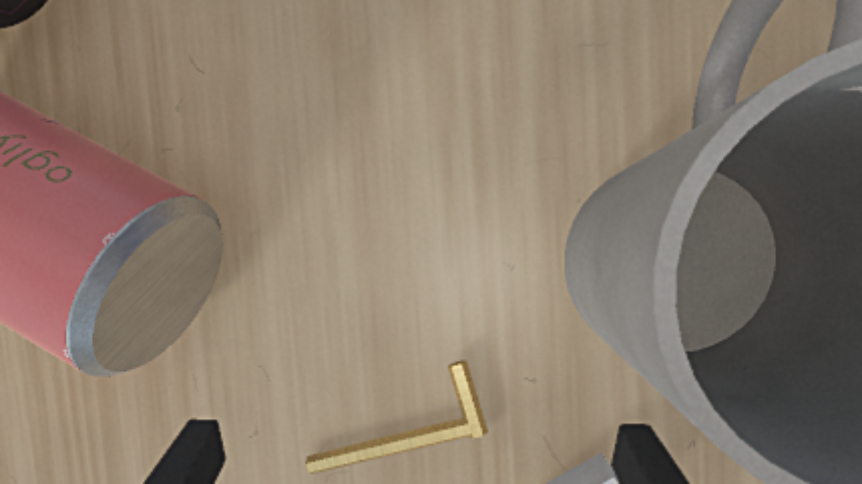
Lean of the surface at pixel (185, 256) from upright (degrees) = 0 deg
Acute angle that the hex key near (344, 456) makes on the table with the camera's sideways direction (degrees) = 17 deg
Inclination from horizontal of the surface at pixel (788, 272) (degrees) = 90 deg
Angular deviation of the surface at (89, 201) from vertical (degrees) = 47 deg
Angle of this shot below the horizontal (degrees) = 83 deg
